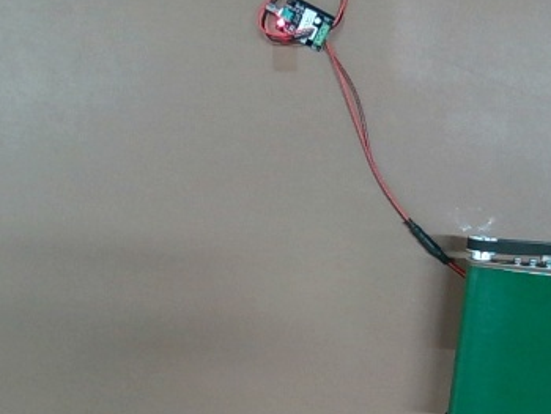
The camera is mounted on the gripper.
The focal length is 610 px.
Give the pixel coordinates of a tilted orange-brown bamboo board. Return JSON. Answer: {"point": null}
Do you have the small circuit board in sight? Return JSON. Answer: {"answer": true}
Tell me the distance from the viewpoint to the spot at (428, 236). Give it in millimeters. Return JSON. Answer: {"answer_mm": 603}
